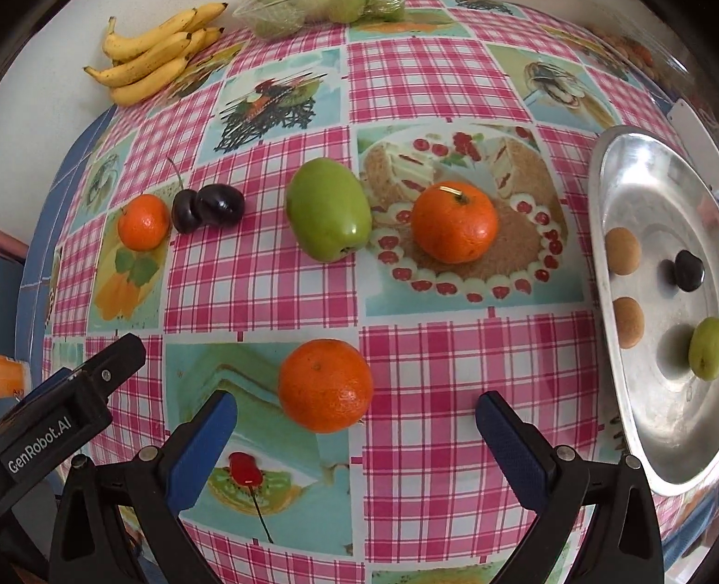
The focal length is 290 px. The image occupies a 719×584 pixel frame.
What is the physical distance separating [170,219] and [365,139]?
14.3cm

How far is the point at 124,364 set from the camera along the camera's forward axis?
0.10 metres

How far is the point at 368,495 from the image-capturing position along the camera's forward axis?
10.5 centimetres

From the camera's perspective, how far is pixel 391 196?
14.0 cm

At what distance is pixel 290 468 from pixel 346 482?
0.03 m

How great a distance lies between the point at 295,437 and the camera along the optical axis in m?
0.12

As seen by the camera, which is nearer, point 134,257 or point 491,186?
point 491,186

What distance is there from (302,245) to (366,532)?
139mm

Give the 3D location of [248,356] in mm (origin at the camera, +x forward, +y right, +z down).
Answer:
(132, -56, 32)

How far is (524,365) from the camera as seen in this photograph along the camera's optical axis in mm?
109

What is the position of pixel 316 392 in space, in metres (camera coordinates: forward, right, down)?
(0.092, -0.015, 0.035)

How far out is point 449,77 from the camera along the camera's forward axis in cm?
15.7

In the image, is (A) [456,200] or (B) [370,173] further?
(B) [370,173]

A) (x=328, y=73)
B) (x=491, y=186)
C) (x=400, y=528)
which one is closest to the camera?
(x=400, y=528)

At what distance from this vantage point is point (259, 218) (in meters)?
0.15

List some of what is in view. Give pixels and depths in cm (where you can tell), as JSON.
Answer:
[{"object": "steel tray", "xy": [642, 179]}, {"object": "green fruit", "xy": [329, 210], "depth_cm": 10.9}]

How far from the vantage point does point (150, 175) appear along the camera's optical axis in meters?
0.19

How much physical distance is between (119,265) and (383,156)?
0.702 ft
